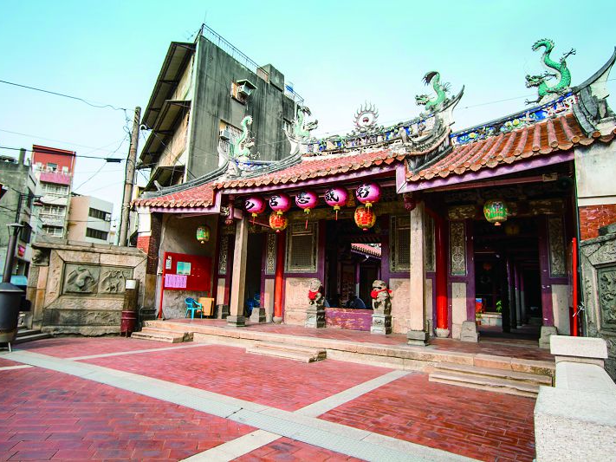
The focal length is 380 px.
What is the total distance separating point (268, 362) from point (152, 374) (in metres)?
2.15

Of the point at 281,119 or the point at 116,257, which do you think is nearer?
the point at 116,257

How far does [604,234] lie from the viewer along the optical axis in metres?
5.36

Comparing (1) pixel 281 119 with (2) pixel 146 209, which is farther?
(1) pixel 281 119

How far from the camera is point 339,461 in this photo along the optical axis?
9.99 ft

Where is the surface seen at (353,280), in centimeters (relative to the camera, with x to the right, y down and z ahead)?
(226, 249, 1901)

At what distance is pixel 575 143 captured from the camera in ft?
19.0

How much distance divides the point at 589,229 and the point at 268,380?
17.5 feet

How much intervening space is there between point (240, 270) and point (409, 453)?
7.38 m

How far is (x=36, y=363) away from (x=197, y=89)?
1472 centimetres

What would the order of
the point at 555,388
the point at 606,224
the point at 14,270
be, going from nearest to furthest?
1. the point at 555,388
2. the point at 606,224
3. the point at 14,270

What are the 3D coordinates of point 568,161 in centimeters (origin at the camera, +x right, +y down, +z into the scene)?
(426, -113, 629)

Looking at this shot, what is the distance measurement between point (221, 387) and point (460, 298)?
6.18 meters

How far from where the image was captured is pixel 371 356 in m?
7.23

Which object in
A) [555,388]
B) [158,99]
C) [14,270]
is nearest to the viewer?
[555,388]

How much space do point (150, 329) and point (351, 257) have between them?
10281 millimetres

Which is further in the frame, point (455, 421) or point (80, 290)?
point (80, 290)

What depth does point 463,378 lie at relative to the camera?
5.82 m

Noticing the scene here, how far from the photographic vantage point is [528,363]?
5.87 metres

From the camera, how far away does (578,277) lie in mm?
6143

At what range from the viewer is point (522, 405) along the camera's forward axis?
4842mm

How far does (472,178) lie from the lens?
6704mm

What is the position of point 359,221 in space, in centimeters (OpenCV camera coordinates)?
(113, -21, 840)
